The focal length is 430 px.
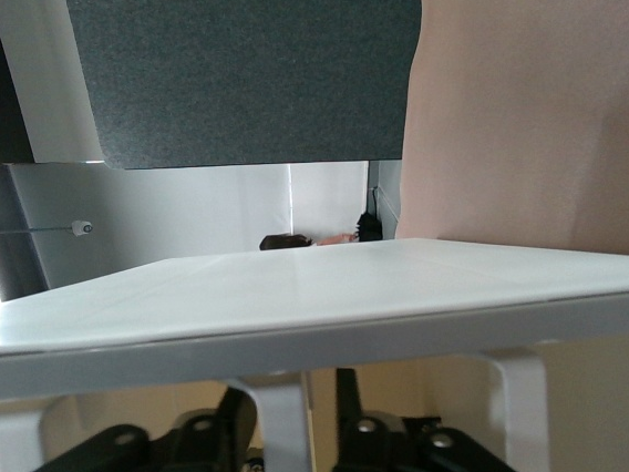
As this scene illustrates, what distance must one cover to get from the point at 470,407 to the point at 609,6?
198 mm

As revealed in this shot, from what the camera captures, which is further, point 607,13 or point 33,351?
point 607,13

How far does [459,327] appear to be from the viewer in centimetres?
10.4

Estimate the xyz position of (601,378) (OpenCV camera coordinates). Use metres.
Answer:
(0.117, 0.058, 0.171)

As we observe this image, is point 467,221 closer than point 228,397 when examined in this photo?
No

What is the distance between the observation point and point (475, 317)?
104mm

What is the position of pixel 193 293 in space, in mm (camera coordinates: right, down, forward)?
(-50, 23, 176)

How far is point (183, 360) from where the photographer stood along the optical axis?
3.97 inches

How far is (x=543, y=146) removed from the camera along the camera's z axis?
25.9cm

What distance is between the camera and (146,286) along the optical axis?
213mm

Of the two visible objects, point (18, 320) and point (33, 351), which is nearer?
point (33, 351)

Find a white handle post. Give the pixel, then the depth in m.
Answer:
(285, 441), 0.107 m

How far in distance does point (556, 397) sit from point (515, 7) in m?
0.246

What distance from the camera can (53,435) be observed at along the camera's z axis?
0.111m

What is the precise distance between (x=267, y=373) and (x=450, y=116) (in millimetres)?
359

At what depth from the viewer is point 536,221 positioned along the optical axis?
0.269 m

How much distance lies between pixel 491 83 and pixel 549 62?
7.2cm

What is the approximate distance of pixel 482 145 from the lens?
1.113ft
